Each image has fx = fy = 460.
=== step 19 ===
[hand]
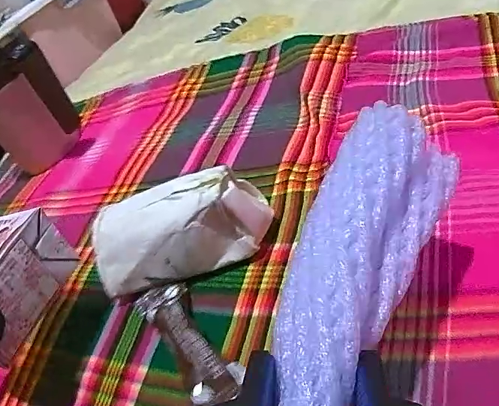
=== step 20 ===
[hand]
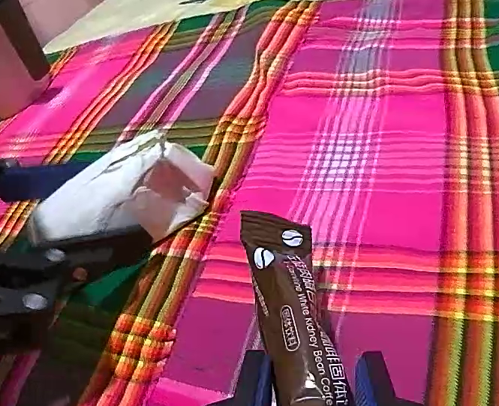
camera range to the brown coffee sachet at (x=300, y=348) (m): 0.114
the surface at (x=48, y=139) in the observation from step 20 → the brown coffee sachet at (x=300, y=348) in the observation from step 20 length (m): 0.296
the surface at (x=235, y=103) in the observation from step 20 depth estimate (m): 0.281
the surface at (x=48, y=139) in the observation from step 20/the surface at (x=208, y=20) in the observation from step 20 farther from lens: surface at (x=208, y=20) in the observation from step 20
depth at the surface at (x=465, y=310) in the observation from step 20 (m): 0.141
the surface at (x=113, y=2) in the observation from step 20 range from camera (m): 0.936
